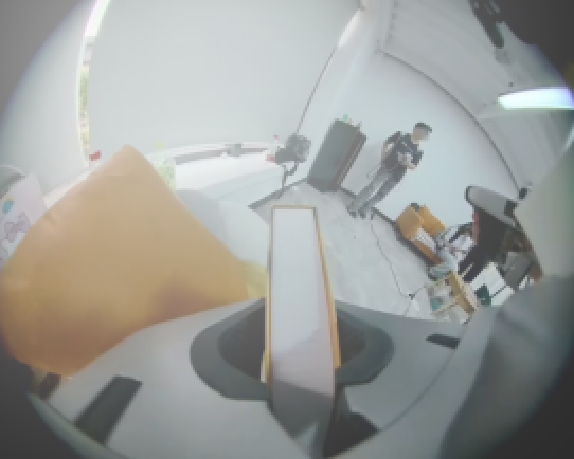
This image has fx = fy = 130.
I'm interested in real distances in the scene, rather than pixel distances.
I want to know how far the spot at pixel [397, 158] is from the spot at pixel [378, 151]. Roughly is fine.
73 centimetres
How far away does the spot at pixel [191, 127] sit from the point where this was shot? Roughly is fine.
46 centimetres
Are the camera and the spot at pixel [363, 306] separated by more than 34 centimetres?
Yes
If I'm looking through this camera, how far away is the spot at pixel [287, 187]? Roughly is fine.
154 centimetres
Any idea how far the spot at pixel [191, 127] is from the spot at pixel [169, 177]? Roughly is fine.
32 centimetres
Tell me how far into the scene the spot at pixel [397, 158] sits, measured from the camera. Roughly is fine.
127 centimetres
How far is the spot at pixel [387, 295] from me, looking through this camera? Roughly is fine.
98 centimetres
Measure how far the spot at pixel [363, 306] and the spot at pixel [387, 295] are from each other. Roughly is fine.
37 centimetres
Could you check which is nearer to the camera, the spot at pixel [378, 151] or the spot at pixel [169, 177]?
The spot at pixel [169, 177]
